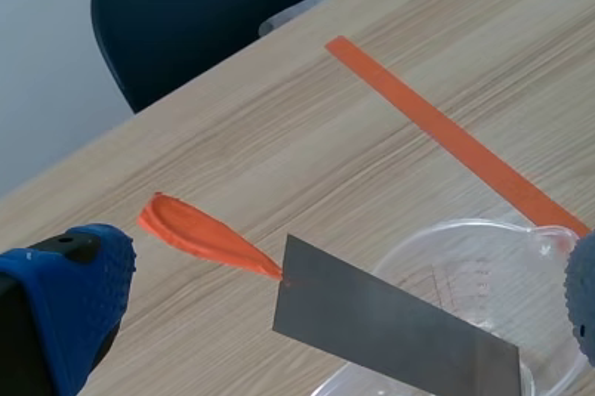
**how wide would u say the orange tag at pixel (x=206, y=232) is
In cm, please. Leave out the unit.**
1.6

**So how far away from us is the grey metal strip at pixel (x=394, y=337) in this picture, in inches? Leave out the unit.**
9.9

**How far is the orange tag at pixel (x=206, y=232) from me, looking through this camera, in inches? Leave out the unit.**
8.7

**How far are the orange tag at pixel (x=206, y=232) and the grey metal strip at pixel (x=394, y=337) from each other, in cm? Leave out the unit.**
9.3

